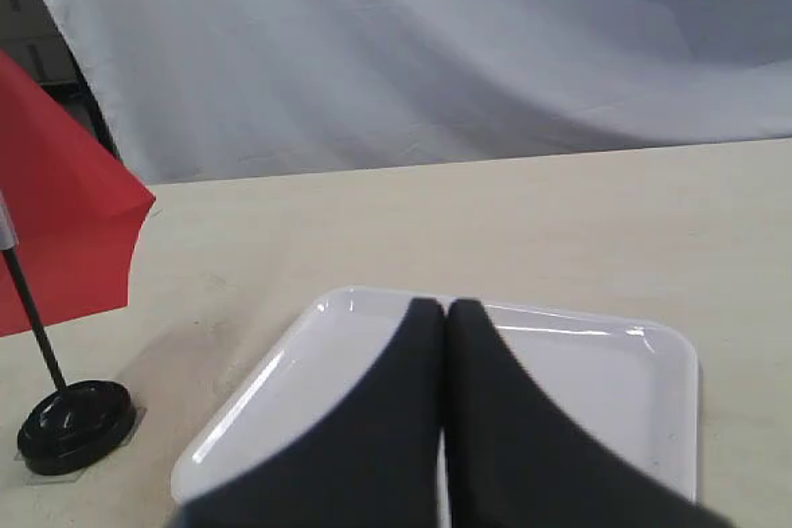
Query: Locate the tray with one point.
Result: x=632, y=384
